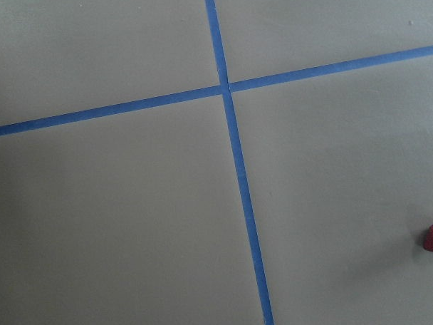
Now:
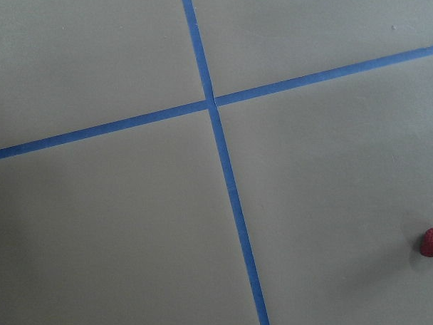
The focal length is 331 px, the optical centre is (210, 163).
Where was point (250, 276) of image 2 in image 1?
[254, 262]
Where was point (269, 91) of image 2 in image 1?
[284, 80]
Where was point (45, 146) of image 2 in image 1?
[58, 123]
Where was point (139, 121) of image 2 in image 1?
[153, 103]
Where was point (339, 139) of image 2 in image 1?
[350, 131]
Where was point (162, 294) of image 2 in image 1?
[167, 275]
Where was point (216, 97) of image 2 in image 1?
[230, 82]
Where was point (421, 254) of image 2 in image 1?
[424, 248]
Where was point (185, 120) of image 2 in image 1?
[198, 104]
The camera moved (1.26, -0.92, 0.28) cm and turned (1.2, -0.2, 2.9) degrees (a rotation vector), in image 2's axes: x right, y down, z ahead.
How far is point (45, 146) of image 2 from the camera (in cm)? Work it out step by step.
Match in image 1: (58, 123)
Lens distortion: small
Without the rotation = (58, 123) rotated by (-1.2, 0.2, -2.9) degrees = (58, 138)
Parallax in x = 58 - 45 = 13 px
Pixels from centre = 58 - 210 = -152 px
Depth = (focal length * move right - pixels from centre * move ahead) / parallax = (331 * 1.26 - (-152) * 0.28) / 13 = (417.06 - (-42.56)) / 13 = 459.62 / 13 = 35.4 cm
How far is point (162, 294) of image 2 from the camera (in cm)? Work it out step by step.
Match in image 1: (167, 275)
Lens distortion: small
Without the rotation = (167, 275) rotated by (-1.2, 0.2, -2.9) degrees = (174, 285)
Parallax in x = 174 - 162 = 12 px
Pixels from centre = 174 - 210 = -36 px
Depth = (focal length * move right - pixels from centre * move ahead) / parallax = (331 * 1.26 - (-36) * 0.28) / 12 = (417.06 - (-10.08)) / 12 = 427.14 / 12 = 35.6 cm
